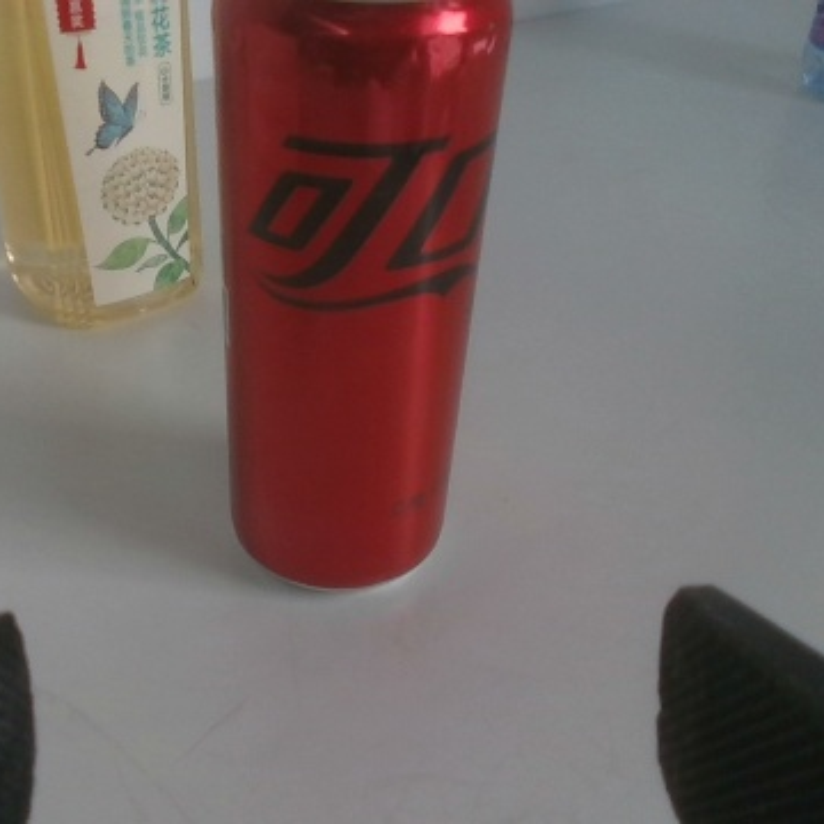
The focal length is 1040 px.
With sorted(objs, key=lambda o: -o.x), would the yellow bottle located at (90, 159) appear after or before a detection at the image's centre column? after
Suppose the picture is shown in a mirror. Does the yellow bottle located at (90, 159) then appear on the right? yes
